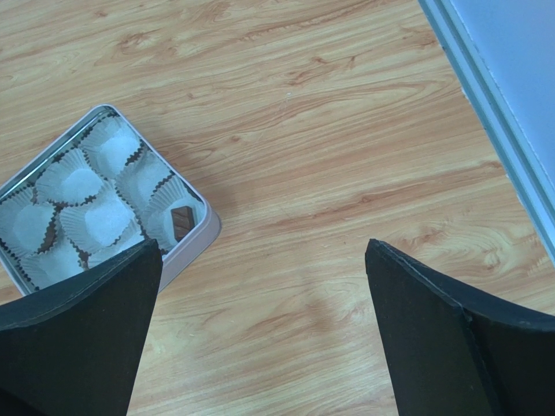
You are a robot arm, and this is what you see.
Query: If the tray at pixel (97,197) were slid sideways to the nearer side edge of the photo, which edge would it reach, right or left?
Result: Left
Query: Starting from the centre of the picture, which direction leads away from the tray at pixel (97,197), left or right?
Result: Right
